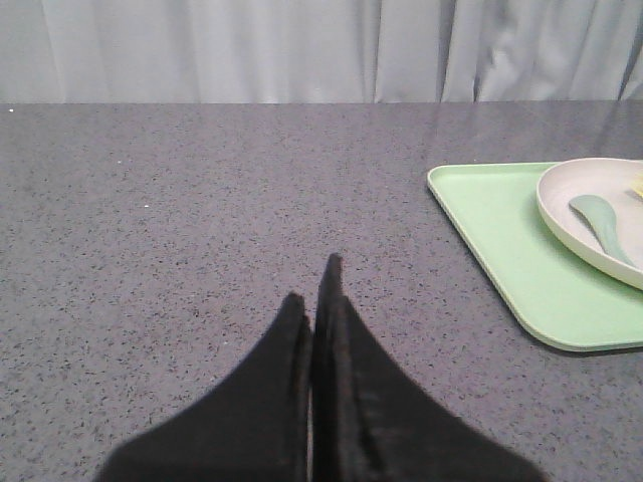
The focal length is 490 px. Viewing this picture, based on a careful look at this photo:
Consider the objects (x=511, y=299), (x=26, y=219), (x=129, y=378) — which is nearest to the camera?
(x=129, y=378)

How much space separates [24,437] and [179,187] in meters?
0.284

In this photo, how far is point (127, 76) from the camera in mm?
682

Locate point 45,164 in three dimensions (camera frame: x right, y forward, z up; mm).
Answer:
(-301, 541, 59)

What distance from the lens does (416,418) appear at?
0.220ft

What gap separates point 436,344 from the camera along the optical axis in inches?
13.64

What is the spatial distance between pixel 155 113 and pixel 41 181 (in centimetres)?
20.5

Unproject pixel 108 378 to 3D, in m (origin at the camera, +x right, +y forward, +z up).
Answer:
(-0.135, 0.312, -0.100)

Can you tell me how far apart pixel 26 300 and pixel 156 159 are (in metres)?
0.239

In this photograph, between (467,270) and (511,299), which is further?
(467,270)

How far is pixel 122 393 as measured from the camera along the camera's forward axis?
0.303m

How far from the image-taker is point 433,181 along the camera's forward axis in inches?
21.17

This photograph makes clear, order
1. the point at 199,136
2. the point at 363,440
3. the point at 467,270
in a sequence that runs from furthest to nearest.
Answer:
1. the point at 199,136
2. the point at 467,270
3. the point at 363,440

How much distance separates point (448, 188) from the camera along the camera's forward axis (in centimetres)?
53.2

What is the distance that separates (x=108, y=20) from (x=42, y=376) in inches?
19.33

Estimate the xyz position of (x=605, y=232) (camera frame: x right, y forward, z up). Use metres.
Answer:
(0.261, 0.457, -0.013)

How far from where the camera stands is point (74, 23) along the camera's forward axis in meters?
0.633

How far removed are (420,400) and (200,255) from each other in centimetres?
36.6

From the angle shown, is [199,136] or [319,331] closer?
[319,331]

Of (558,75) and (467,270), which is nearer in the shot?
(467,270)

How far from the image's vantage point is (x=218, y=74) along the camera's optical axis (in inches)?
27.70

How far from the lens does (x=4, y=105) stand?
67.2 cm

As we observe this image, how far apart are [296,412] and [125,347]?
29.4 cm
